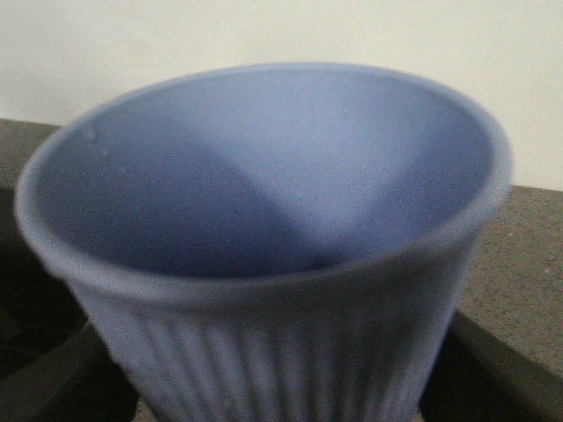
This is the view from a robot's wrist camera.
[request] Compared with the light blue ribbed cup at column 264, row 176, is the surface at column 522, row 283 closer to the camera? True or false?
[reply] False.
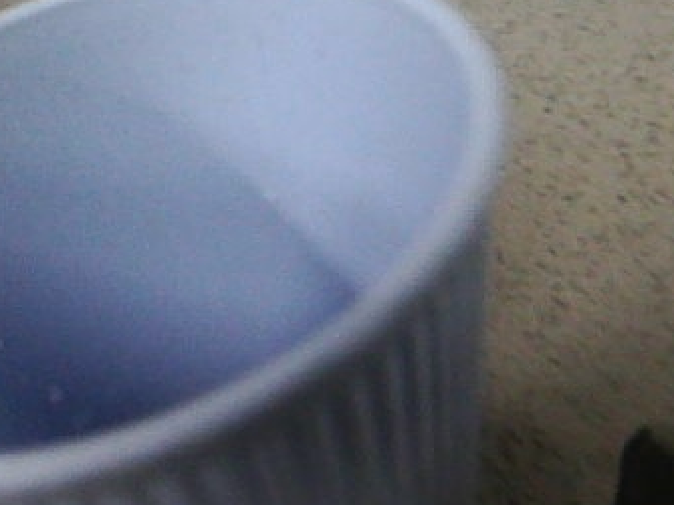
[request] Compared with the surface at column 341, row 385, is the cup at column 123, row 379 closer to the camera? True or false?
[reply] False.
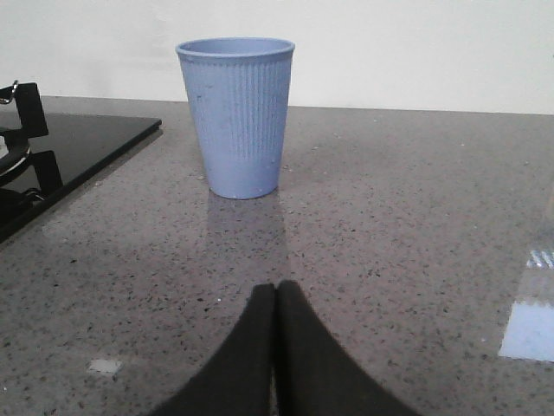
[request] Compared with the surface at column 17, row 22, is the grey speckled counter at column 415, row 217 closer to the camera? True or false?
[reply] True.
